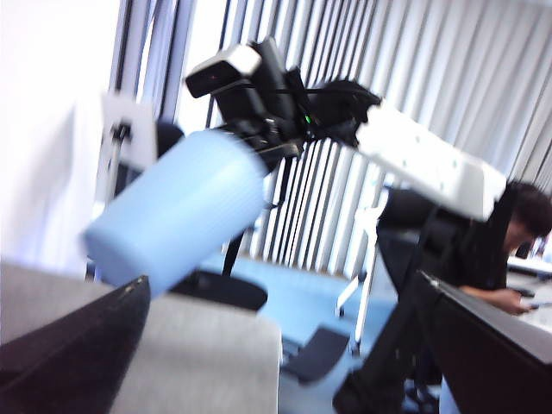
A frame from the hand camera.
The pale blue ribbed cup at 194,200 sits 174 mm from the gripper's fingertips.
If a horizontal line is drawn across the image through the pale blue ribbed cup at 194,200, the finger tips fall below it.
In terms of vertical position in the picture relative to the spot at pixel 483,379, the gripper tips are further up.
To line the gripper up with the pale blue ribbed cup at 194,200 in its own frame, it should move 65 mm left and 25 mm down.
